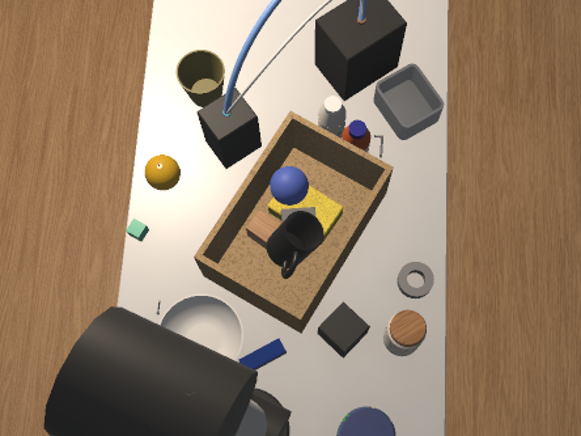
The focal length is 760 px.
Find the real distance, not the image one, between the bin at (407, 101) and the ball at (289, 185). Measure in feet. 1.0
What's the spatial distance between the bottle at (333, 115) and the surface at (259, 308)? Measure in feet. 1.2
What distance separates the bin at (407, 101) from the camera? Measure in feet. 4.7
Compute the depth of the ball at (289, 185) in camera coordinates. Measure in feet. 4.2
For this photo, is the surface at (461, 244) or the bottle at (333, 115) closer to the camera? bottle at (333, 115)
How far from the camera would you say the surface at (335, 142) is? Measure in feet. 4.2
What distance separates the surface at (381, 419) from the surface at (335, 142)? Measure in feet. 1.5
